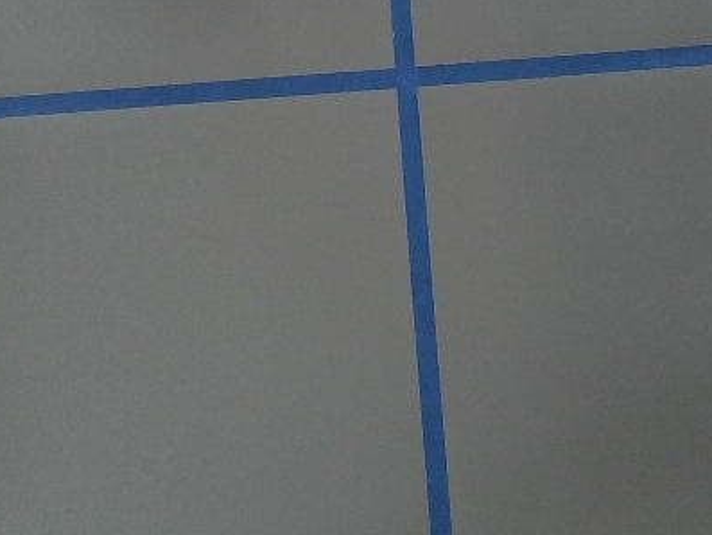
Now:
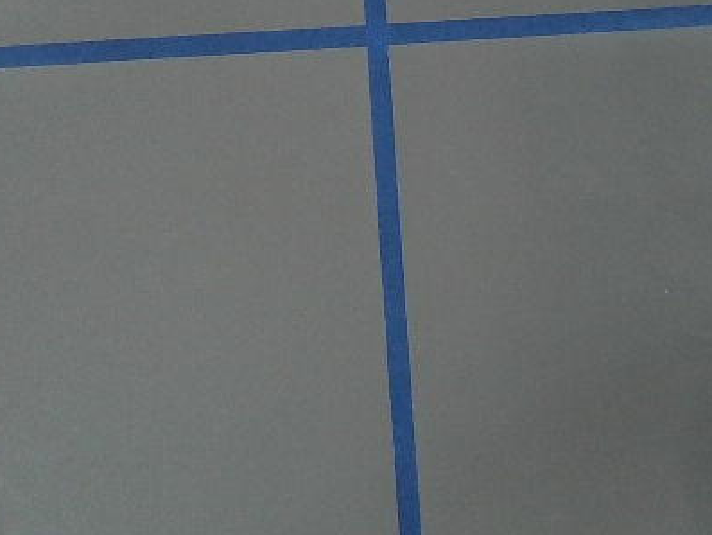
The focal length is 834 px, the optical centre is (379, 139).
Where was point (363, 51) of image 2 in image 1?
[392, 92]
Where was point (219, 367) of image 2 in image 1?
[258, 397]
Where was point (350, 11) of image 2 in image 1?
[380, 55]
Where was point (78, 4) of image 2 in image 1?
[124, 52]
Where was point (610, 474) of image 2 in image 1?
[640, 504]
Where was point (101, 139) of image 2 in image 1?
[146, 179]
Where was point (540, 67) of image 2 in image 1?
[564, 106]
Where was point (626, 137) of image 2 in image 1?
[650, 172]
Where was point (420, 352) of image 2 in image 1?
[451, 383]
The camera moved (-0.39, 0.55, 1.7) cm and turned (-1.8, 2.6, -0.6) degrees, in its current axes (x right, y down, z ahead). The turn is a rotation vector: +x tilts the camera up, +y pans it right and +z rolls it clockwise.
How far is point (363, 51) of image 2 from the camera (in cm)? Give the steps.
Same point in image 1: (392, 92)
Lens distortion: small
With the camera's turn undone = (392, 92) rotated by (1.8, -2.6, 0.6) degrees = (355, 66)
Shift in y = 66 - 51 = 15 px
Pixels from centre = 66 - 139 = -73 px
Depth = (focal length * move down - pixels from centre * move ahead) / shift = (834 * 0.55 - (-73) * 1.7) / 15 = (458.7 - (-124.1)) / 15 = 582.8 / 15 = 38.9 cm
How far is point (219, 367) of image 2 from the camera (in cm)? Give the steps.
Same point in image 1: (258, 397)
Lens distortion: small
With the camera's turn undone = (258, 397) rotated by (1.8, -2.6, 0.6) degrees = (218, 369)
Shift in y = 369 - 367 = 2 px, too small to triangulate
Depth by eye: about 37.7 cm
